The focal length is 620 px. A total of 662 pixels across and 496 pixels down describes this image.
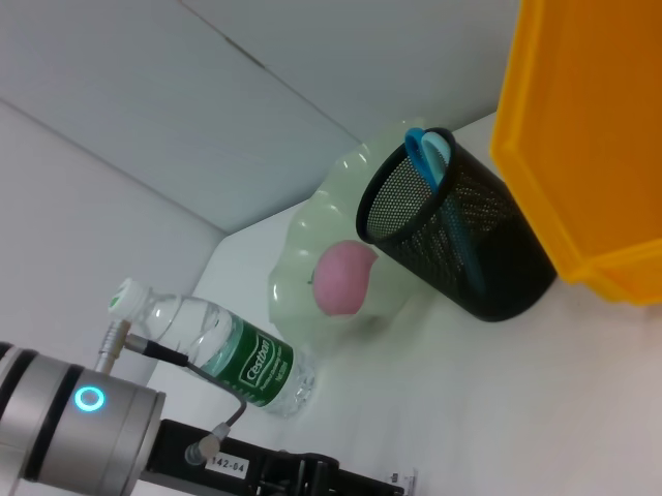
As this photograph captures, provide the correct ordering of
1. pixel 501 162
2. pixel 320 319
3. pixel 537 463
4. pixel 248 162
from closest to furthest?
pixel 501 162, pixel 537 463, pixel 320 319, pixel 248 162

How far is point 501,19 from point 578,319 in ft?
0.790

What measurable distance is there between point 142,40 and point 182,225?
37.9 centimetres

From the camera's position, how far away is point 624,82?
0.355 m

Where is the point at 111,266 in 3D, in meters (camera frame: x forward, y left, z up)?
(0.921, 0.331, -0.024)

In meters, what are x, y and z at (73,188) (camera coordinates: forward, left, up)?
(0.902, 0.377, 0.087)

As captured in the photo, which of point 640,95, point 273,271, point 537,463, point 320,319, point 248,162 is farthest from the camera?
point 248,162

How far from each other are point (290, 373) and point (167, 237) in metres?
0.511

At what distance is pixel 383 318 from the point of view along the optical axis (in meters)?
0.508

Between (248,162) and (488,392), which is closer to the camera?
(488,392)

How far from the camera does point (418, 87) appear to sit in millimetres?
563

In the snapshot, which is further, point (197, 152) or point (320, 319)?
point (197, 152)

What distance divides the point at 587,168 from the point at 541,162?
0.036 metres

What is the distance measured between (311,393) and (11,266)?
53.3 cm

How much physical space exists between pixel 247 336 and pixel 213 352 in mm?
30

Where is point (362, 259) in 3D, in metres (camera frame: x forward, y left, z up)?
(0.500, -0.020, -0.008)

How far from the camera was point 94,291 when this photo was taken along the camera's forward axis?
0.905m

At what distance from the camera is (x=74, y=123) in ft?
2.804

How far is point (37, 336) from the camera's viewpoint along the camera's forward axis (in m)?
0.861

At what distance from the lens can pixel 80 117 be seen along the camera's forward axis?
2.728ft

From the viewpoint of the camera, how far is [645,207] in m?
0.333

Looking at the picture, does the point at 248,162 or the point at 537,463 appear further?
the point at 248,162

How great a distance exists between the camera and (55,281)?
879mm
